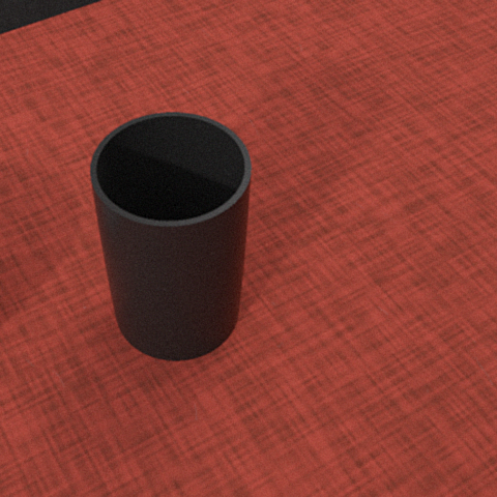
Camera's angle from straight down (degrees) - 40°
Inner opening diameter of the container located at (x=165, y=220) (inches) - 2.9 inches
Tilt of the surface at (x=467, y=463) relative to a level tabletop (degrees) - 0°
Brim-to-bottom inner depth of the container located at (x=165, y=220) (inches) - 4.8 inches
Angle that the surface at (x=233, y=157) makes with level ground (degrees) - 90°
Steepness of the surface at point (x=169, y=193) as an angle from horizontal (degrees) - 89°
